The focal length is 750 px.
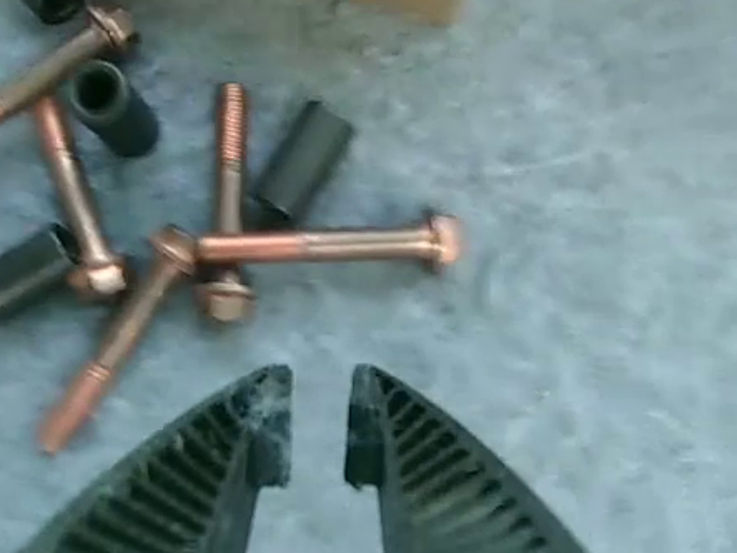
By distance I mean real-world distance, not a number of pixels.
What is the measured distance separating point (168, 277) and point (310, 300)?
4.2 cm

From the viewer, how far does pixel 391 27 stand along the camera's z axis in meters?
0.24

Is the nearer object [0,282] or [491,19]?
[0,282]

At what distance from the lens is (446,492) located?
9.8 centimetres

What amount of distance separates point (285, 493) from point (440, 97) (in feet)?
0.42

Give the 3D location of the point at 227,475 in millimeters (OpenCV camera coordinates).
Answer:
(-19, 27, 102)

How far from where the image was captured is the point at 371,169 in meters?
0.23

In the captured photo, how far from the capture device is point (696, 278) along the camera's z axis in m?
0.22

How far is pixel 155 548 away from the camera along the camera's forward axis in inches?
3.43

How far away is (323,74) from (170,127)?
5.1 centimetres

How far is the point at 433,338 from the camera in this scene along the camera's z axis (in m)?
0.22

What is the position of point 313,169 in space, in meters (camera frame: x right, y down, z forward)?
(-0.016, -0.032, 0.219)

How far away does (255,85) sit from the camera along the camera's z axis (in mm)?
233

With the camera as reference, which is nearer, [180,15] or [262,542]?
[262,542]

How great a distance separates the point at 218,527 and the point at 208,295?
0.403ft

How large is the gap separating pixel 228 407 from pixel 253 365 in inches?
4.24

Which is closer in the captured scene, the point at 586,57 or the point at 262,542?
the point at 262,542

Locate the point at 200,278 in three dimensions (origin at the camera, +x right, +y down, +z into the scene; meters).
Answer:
(-0.050, 0.001, 0.221)

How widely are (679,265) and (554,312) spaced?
3.9 cm

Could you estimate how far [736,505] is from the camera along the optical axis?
0.21m

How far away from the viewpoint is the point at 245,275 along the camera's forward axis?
22.3 cm
